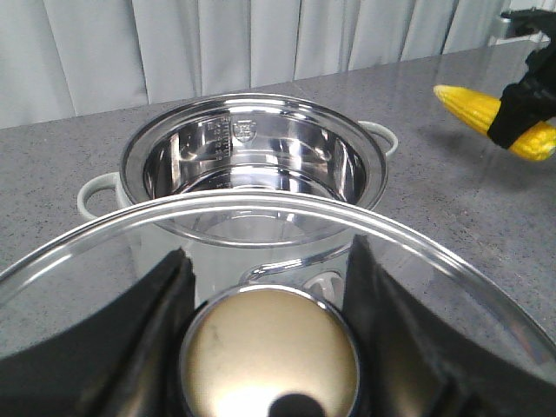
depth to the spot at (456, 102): 0.581 m.
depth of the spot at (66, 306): 0.402 m.
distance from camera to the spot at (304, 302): 0.102 m.
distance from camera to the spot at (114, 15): 0.624 m.
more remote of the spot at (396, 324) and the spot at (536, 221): The spot at (536, 221).
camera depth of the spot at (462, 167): 0.622 m.
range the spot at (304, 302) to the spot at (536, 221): 0.532 m.
